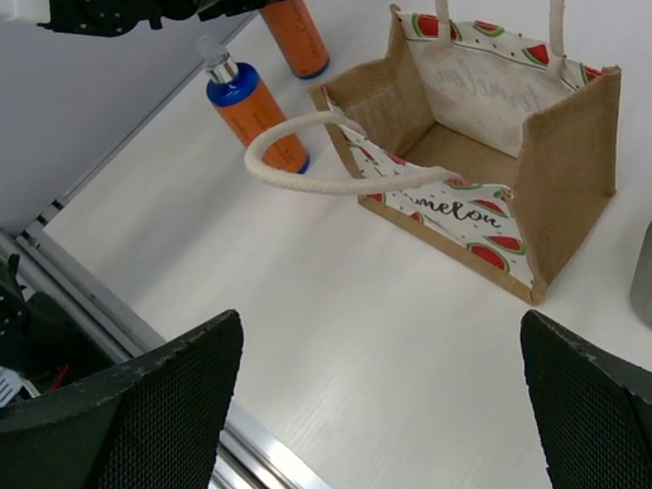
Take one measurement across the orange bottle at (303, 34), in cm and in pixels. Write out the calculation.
Physical size ≈ 5.3 cm
Opposite edges: (279, 47), (316, 28)
Size in pixels = sqrt((316 - 279)^2 + (47 - 28)^2) = 42 px
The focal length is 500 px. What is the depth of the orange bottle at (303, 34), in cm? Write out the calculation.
Distance = focal length * physical size / size in pixels = 500 * 5.3 / 42 = 63.1 cm
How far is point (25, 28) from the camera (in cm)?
66.0
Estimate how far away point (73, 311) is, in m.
0.575
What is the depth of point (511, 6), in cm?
63.3
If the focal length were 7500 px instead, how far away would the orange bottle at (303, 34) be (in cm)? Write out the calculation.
Distance = focal length * physical size / size in pixels = 7500 * 5.3 / 42 = 946.4 cm
